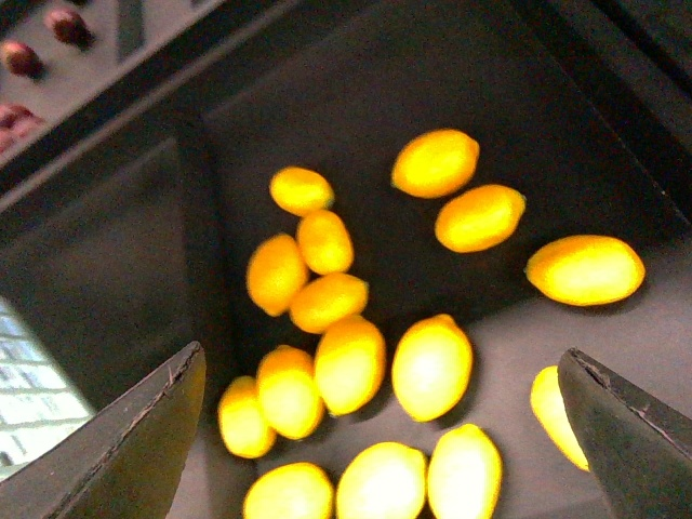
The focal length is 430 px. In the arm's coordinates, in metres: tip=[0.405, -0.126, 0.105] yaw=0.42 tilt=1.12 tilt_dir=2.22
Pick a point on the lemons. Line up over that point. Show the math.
Lemons: at (431, 368)
Spot straight below the gripper: (517, 475)
Gap right in the image ≈ -0.049 m
Gap up in the image ≈ 0.080 m
Image right, in the arm's axes = (cos(yaw), sin(yaw)) = (cos(0.42), sin(0.42)) = (0.913, 0.408)
Image up, in the arm's axes = (-sin(yaw), cos(yaw)) = (-0.408, 0.913)
Move = gap right * image right + gap up * image up = -0.049 * (0.913, 0.408) + 0.080 * (-0.408, 0.913) = (-0.077, 0.053) m
Target = tip + move = (0.405, -0.126) + (-0.077, 0.053) = (0.328, -0.073) m
Length of the move = sqrt((-0.077)^2 + 0.053^2) = 0.093 m
Lined up to begin with (within 0.02 m)? 0.093 >= 0.02, so no
